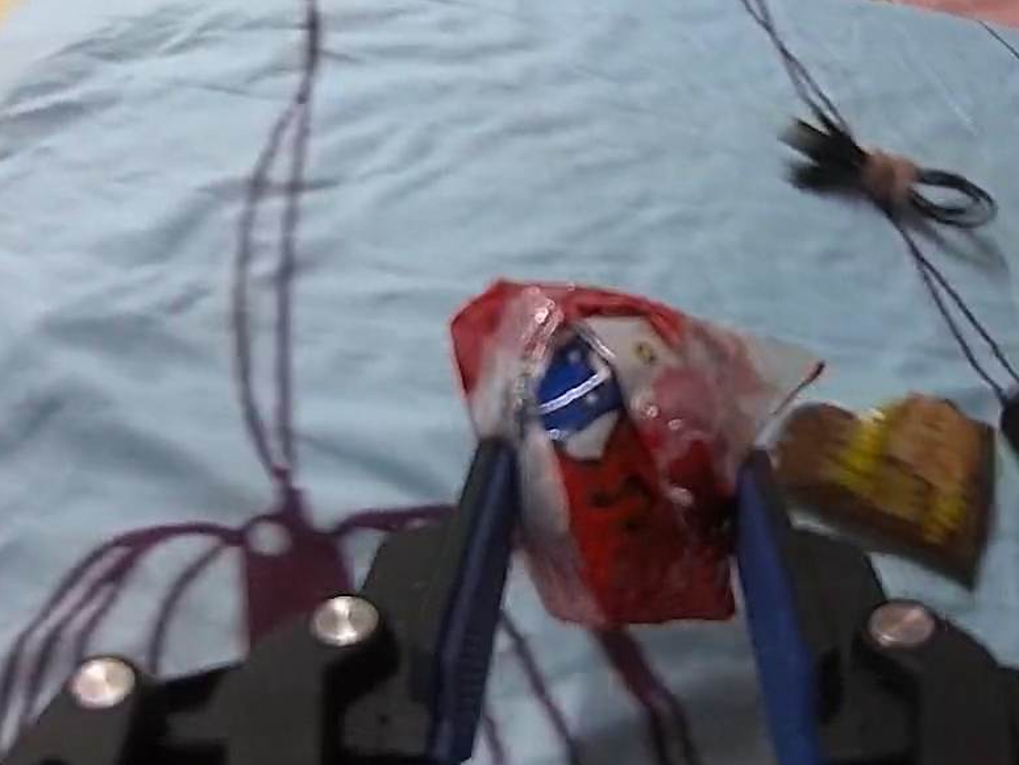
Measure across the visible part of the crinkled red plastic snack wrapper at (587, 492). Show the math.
Actual span ≈ 5.1 cm
Opposite edges: (563, 620), (626, 294)
Span in pixels = √((626 − 563)² + (620 − 294)²) = 332 px
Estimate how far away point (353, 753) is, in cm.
6.4
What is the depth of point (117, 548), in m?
0.141
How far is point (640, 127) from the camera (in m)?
0.281
